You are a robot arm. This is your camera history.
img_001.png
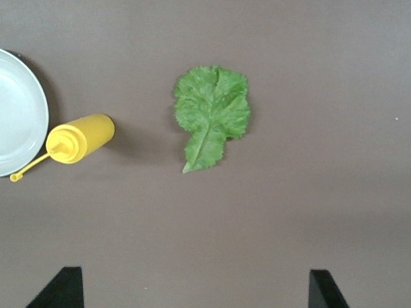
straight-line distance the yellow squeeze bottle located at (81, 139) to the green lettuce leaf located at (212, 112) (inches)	8
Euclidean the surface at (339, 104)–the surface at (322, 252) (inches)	10
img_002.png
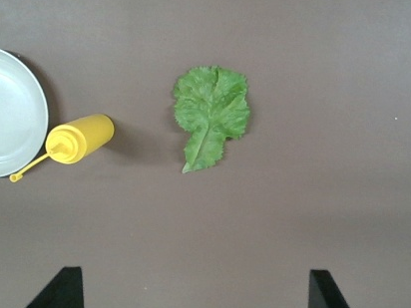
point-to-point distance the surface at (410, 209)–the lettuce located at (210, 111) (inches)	14
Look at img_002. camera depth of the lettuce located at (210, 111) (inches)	22
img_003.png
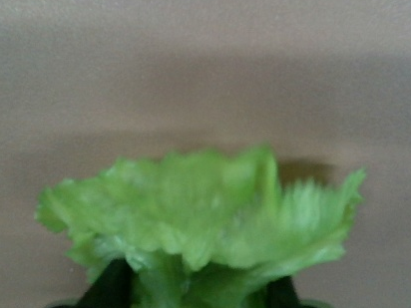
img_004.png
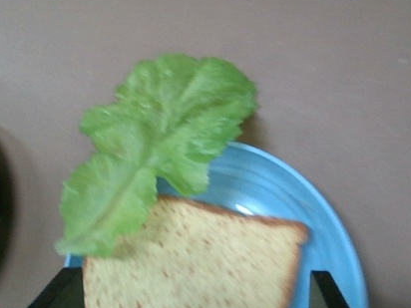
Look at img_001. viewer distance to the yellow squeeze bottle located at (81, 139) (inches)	18
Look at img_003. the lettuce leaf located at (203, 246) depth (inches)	5
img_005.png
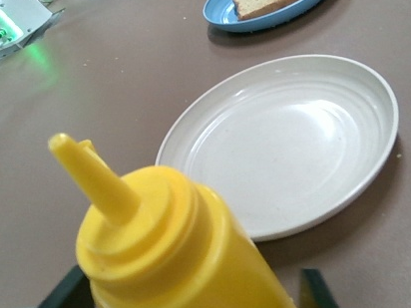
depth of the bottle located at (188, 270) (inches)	4
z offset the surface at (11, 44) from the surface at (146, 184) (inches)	34
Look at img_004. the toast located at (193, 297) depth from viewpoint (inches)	9
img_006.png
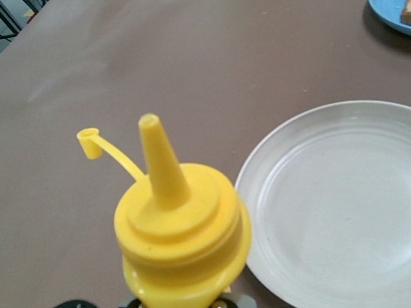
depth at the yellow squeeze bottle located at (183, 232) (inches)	4
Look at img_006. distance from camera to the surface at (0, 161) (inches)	22
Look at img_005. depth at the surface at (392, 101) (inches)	11
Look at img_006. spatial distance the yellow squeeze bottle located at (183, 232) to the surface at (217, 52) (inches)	18
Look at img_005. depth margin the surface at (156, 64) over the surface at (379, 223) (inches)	12
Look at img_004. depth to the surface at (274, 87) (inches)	11
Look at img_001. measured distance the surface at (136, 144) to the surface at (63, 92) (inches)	5
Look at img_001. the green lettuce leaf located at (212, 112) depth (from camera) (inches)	22
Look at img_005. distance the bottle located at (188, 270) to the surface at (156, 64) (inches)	19
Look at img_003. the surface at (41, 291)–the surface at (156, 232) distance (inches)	3
